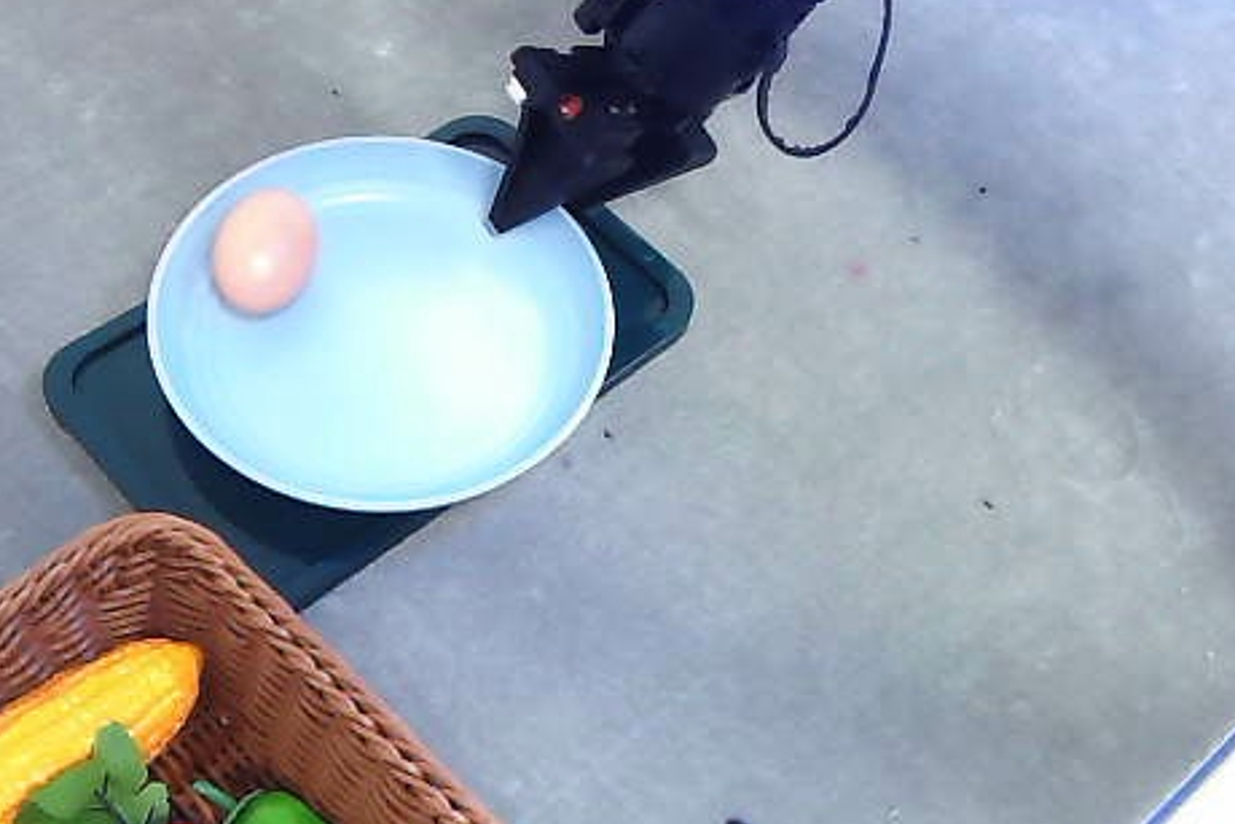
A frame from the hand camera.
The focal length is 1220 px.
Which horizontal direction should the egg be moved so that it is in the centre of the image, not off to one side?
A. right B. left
A

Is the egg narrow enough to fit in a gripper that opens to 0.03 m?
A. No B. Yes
A

